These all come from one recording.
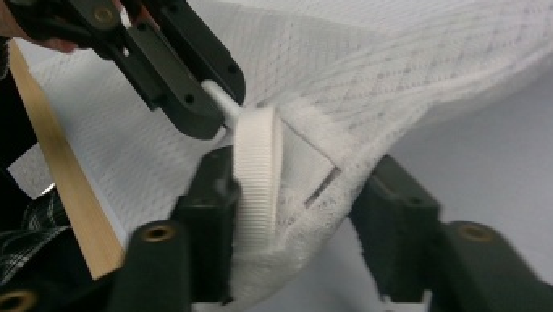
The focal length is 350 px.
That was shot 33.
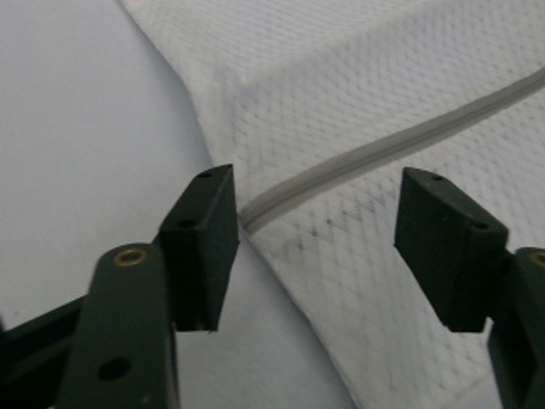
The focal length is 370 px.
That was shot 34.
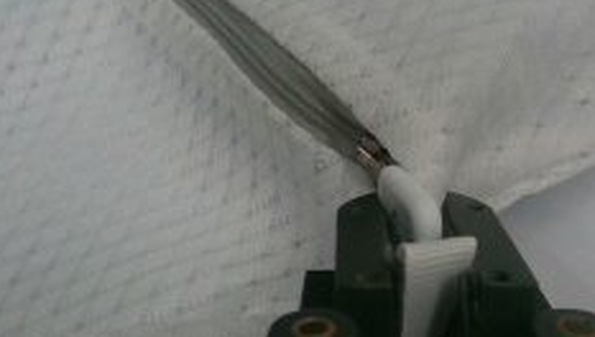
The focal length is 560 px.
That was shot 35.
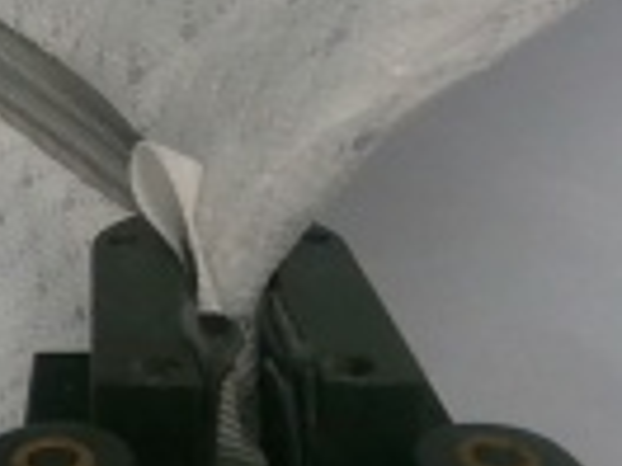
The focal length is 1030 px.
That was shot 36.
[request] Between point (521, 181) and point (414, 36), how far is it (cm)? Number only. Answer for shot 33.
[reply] 7.0
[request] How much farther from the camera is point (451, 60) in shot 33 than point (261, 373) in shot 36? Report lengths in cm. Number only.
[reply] 4.6
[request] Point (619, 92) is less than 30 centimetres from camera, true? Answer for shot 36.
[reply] Yes.
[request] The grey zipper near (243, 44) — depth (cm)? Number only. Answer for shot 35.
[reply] 15.1
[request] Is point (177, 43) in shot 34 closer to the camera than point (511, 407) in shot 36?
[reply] No.
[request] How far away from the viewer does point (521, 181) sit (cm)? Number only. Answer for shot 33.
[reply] 13.9
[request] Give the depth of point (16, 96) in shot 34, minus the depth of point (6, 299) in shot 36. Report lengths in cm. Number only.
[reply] 5.9
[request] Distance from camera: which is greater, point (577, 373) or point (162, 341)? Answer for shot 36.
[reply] point (577, 373)
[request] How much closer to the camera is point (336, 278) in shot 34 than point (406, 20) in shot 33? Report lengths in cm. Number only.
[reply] 6.5
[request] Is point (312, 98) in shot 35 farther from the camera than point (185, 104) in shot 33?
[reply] Yes.
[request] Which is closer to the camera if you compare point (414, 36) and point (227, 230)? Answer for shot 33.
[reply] point (227, 230)
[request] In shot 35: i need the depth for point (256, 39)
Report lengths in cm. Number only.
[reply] 15.1
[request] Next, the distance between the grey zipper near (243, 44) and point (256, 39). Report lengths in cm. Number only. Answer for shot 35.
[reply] 0.4
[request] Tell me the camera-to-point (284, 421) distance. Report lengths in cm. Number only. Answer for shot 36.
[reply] 8.2
